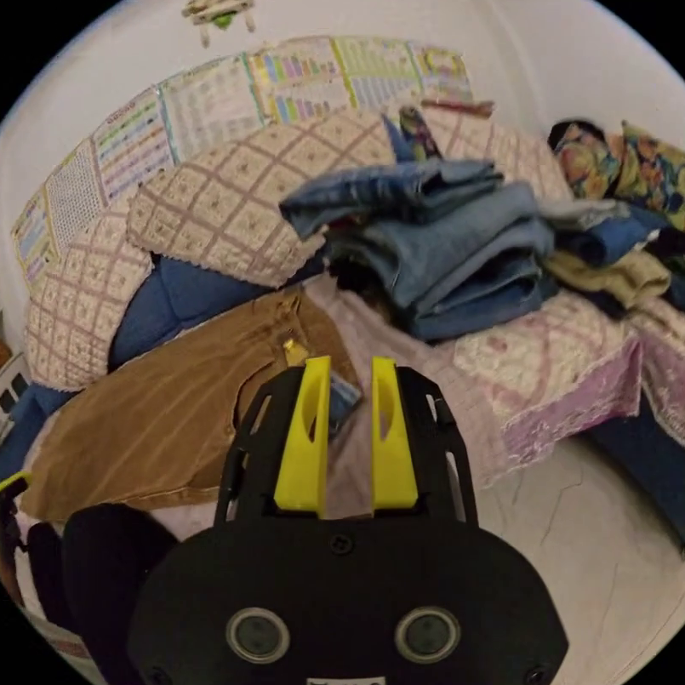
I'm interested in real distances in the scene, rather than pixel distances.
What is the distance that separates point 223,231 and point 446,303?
2.454 ft

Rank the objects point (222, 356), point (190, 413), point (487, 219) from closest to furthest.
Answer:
1. point (487, 219)
2. point (190, 413)
3. point (222, 356)

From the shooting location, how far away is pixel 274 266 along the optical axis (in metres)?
0.777

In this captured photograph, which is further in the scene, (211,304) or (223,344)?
(211,304)

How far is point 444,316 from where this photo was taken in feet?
1.187

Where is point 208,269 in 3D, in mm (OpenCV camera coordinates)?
(-454, -253, 735)

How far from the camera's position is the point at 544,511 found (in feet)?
1.839

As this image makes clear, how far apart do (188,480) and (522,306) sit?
1.992 feet

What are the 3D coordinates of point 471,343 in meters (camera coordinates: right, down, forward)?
(0.218, -0.002, 0.369)

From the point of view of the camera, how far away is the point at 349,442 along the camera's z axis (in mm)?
291

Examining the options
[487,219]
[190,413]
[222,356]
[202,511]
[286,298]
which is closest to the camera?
[202,511]

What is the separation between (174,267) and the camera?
0.746 meters

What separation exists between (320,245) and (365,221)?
45.7 centimetres

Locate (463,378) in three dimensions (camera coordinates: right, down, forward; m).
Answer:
(0.178, 0.050, 0.322)

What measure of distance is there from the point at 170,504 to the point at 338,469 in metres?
0.244

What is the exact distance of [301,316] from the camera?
0.581m

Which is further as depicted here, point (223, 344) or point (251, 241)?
point (251, 241)

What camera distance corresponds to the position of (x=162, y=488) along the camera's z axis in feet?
0.772

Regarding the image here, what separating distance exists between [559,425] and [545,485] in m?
0.653

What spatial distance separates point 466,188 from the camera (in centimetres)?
28.7

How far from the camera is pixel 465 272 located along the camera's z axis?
1.040 ft

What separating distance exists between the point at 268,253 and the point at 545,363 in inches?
31.66

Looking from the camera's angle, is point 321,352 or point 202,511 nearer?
point 202,511
